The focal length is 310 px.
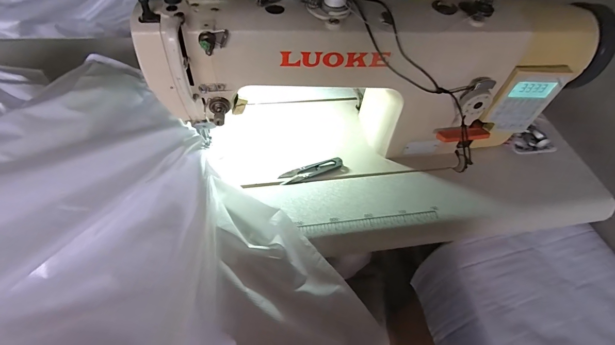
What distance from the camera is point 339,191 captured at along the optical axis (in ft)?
1.560

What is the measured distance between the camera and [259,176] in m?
0.480

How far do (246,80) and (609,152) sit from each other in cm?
101.1

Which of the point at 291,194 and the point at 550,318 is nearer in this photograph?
the point at 291,194

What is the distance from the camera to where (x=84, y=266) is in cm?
34.8

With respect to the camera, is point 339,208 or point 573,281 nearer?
point 339,208

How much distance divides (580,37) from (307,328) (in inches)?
20.30

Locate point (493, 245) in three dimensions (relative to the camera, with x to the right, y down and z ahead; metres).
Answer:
(0.381, 0.151, 0.639)

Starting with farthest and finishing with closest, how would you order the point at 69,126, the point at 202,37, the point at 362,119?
the point at 362,119 > the point at 69,126 > the point at 202,37

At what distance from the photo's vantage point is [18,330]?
0.289 m

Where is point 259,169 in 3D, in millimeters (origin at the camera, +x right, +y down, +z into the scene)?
(-77, -5, 496)

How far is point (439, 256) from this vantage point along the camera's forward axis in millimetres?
689

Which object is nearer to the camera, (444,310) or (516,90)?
(516,90)

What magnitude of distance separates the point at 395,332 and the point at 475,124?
0.798m

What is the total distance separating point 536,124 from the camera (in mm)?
597

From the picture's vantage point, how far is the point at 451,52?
14.84 inches

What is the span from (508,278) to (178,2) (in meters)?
0.710

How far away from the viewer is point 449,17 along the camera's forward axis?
36.3 centimetres

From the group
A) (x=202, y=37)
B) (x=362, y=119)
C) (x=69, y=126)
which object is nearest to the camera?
(x=202, y=37)

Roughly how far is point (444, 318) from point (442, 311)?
0.014 m

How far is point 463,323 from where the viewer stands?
23.74 inches

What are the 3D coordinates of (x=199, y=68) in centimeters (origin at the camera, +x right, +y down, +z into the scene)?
(-11.9, -11.5, 34.5)

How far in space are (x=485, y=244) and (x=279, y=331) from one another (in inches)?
18.53
